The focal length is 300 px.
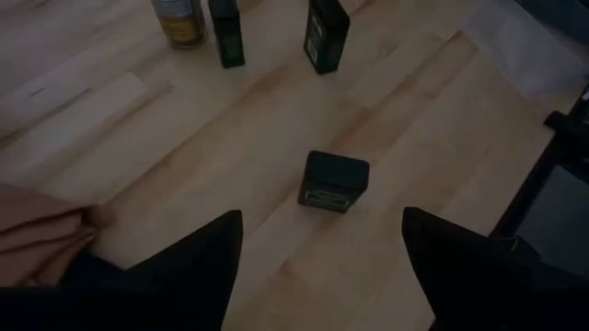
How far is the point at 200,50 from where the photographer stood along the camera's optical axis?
1.374 ft

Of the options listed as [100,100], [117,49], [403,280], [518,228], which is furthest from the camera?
[117,49]

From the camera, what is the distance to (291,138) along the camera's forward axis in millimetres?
373

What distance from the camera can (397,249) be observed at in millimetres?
328

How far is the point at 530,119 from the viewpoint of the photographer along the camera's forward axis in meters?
0.41

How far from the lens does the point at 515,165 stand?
14.98 inches

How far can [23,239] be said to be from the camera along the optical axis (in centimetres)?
26.9

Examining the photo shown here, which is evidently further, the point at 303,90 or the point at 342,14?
the point at 303,90

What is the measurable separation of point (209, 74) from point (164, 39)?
0.09 meters

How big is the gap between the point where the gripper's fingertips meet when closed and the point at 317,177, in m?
0.16

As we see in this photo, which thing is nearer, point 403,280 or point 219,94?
point 403,280

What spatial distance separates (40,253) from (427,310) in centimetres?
37.6

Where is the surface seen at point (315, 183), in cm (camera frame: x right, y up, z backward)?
(1.7, -1.4, -27.0)

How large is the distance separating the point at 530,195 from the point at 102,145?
525 millimetres

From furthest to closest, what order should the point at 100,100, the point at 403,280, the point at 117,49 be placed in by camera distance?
the point at 117,49 > the point at 100,100 > the point at 403,280

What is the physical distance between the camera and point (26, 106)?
36.7 centimetres

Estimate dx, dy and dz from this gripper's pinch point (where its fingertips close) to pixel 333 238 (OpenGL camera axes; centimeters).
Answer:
(3.1, -5.9, -21.9)

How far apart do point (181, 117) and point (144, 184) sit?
9.5 cm

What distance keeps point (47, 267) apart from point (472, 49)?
599 mm

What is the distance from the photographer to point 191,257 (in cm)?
6.6

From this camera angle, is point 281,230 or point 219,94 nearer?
point 281,230

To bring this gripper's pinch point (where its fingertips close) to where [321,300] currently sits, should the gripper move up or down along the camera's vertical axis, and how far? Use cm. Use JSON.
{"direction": "down", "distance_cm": 11.6}

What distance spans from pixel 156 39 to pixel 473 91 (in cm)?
45.8

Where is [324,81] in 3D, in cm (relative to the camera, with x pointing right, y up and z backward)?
(3.8, 12.0, -41.2)

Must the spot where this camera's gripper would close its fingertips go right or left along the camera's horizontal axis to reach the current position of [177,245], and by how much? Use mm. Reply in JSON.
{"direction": "left", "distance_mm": 39}

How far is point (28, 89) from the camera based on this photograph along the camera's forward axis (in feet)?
1.23

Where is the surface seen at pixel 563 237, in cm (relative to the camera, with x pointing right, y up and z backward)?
(31.4, -8.2, -34.6)
